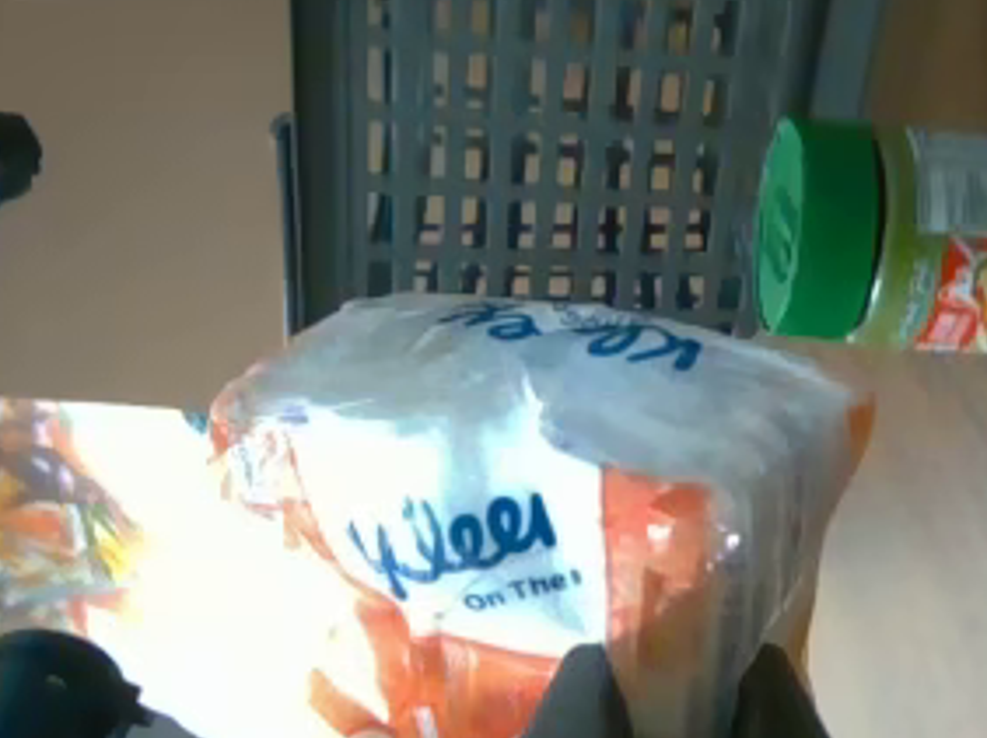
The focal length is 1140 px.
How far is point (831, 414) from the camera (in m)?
0.09
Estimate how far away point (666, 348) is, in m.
0.10
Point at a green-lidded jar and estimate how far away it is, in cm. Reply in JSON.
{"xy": [922, 222], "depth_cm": 31.4}
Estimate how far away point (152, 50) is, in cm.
94.1
